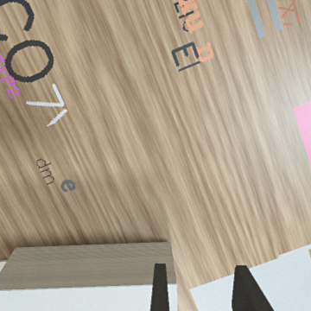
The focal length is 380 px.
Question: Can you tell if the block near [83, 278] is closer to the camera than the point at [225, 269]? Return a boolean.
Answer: true

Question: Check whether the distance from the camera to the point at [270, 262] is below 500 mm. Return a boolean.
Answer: true

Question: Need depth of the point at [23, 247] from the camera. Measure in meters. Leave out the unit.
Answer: 0.260

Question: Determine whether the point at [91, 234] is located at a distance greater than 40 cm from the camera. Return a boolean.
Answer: false

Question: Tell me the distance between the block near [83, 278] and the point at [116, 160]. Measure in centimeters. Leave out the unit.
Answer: 7.5

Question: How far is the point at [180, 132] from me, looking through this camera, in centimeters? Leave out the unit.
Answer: 24.4

